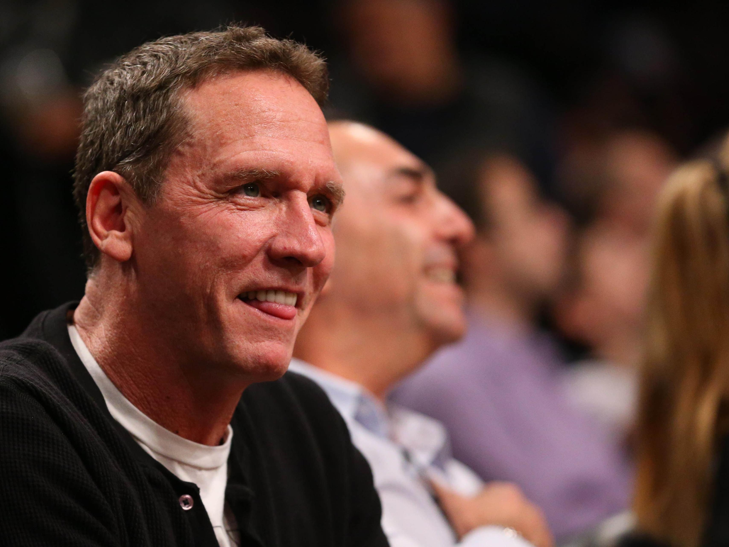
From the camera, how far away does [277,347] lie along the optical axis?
8.19 feet

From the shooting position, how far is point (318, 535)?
288 centimetres

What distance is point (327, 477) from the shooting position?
2992 mm

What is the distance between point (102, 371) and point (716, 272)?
2.68 m

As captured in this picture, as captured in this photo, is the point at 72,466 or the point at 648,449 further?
the point at 648,449

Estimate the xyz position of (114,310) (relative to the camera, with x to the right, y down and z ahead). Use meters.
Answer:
(-0.36, 0.05, 2.59)

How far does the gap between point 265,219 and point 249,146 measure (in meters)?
0.10

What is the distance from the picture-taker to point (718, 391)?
4.77 m

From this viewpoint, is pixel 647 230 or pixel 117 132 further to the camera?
pixel 647 230

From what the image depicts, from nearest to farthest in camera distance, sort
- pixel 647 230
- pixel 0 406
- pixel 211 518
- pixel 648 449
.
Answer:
pixel 0 406
pixel 211 518
pixel 648 449
pixel 647 230

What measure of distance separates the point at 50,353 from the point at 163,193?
0.27 meters

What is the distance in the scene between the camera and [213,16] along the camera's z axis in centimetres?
684

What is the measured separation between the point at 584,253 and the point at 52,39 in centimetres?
358

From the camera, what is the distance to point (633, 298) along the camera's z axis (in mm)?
9135

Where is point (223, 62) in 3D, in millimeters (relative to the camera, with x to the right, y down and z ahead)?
(-199, -297, 2549)

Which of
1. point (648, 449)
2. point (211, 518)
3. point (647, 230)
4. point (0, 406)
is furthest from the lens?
point (647, 230)

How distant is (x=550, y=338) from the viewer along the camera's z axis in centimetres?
918

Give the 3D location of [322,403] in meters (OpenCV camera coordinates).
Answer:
(-0.07, 0.23, 3.15)

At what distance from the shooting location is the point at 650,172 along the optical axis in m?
9.61

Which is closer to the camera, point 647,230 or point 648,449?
point 648,449

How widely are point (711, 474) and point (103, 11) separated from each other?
324cm

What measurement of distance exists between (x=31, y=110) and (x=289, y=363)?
401 centimetres

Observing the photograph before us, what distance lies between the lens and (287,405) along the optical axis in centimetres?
305
